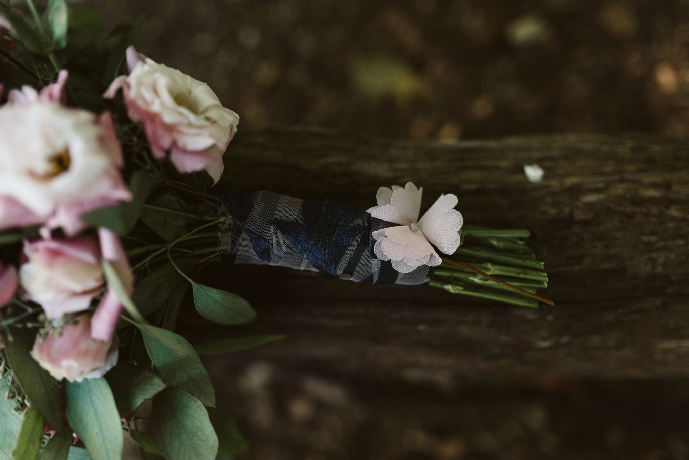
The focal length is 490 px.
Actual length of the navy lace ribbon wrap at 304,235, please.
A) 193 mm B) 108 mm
B
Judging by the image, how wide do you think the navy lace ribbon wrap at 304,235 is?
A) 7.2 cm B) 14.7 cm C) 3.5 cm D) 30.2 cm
C
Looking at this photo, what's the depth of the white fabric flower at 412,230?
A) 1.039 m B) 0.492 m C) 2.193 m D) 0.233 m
D
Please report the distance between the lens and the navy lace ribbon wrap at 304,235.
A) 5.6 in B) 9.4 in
B
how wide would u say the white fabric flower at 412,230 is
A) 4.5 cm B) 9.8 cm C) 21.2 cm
A
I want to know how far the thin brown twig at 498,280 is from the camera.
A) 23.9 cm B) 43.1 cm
A
